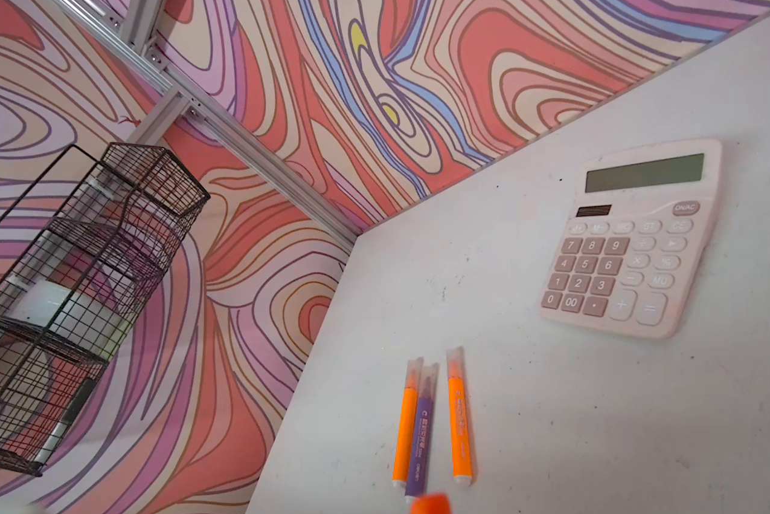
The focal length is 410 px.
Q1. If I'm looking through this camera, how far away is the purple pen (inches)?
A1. 15.6in

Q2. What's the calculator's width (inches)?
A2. 4.6in

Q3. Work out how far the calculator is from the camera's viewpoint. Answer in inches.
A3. 12.8in

